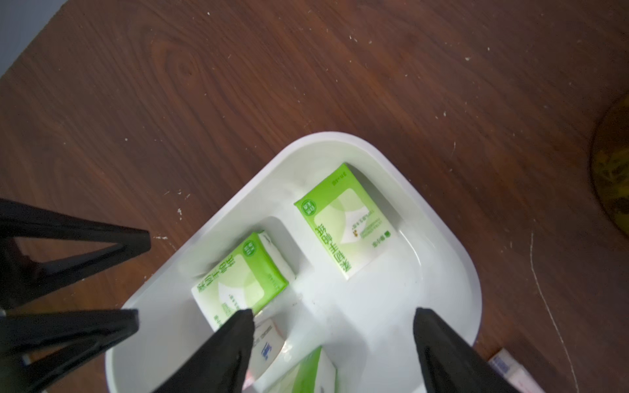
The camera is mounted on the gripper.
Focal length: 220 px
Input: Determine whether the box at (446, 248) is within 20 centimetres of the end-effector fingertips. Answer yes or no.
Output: yes
